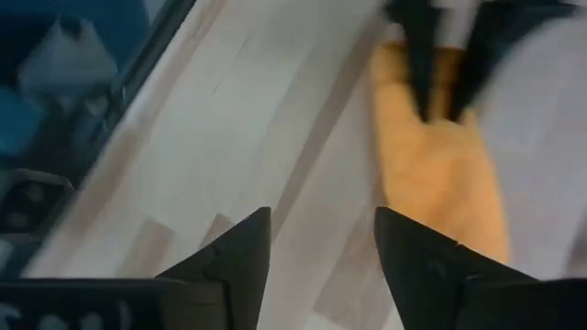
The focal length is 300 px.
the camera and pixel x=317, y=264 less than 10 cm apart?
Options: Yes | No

No

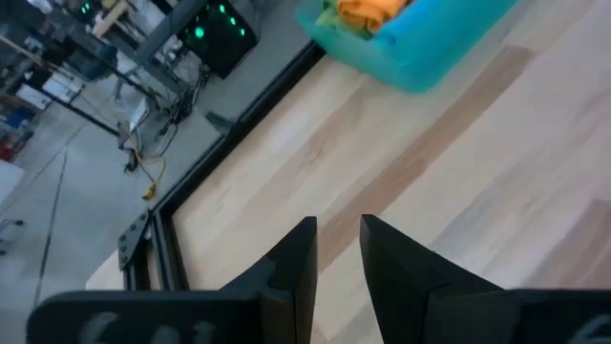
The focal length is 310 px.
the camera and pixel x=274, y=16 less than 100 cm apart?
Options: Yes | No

No

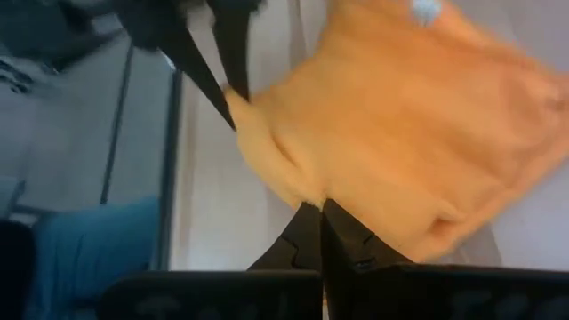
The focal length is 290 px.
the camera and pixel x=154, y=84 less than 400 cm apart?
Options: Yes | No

Yes

